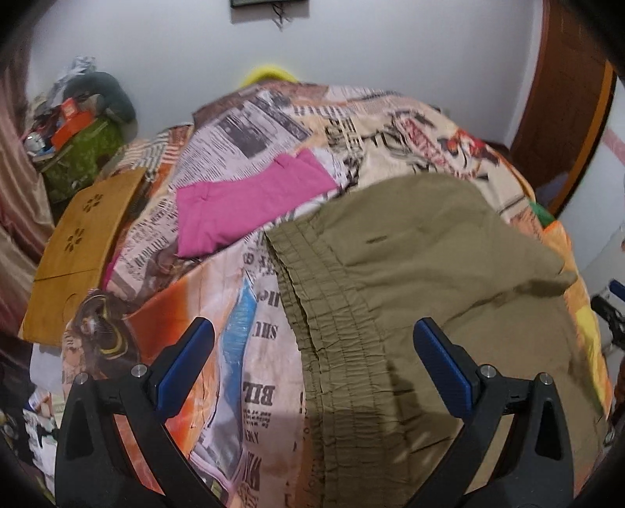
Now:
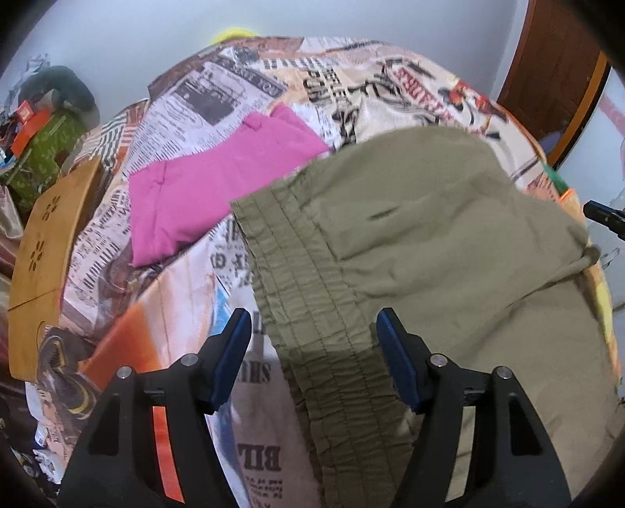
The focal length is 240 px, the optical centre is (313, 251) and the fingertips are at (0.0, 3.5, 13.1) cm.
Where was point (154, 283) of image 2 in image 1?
[196, 269]
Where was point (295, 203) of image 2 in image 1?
[312, 232]
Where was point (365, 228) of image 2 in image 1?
[364, 248]
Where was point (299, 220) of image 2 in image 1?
[315, 242]
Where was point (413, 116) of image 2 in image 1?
[406, 163]
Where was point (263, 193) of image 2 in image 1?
[289, 225]
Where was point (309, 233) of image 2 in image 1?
[323, 250]
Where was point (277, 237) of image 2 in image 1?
[299, 252]
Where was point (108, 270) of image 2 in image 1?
[157, 255]
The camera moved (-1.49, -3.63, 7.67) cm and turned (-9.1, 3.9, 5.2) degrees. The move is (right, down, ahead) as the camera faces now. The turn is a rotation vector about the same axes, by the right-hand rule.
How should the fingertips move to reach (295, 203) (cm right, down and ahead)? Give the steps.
Same point in image 1: (312, 232)
Lens distortion: small
With the camera's turn undone = (312, 232) rotated by (9.1, -3.9, -5.2) degrees = (292, 194)
Disparity in y = 194 - 203 = -9 px, too small to triangulate
Estimated depth ≈ 17.8 cm
Right of the camera = (x - centre x) * depth / focal length = (295 - 313) * 17.8 / 240 = -1.3 cm
Down from the camera = (y - centre y) * depth / focal length = (203 - 251) * 17.8 / 240 = -3.6 cm
Offset = (right, down, depth) - fingertips = (-1.3, -3.6, 17.8) - (0.0, 3.5, 13.1) = (-1.3, -7.1, 4.7) cm
Would closing now pinch that exact spot? no
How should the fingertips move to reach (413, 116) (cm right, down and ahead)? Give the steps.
Same point in image 1: (406, 163)
Lens distortion: too large to triangulate
Estimated depth ≈ 24.7 cm
Right of the camera ≈ 12.5 cm
Down from the camera ≈ -16.9 cm
Offset = (right, down, depth) - fingertips = (12.5, -16.9, 24.7) - (0.0, 3.5, 13.1) = (12.5, -20.4, 11.6) cm
Would closing now pinch that exact spot? no
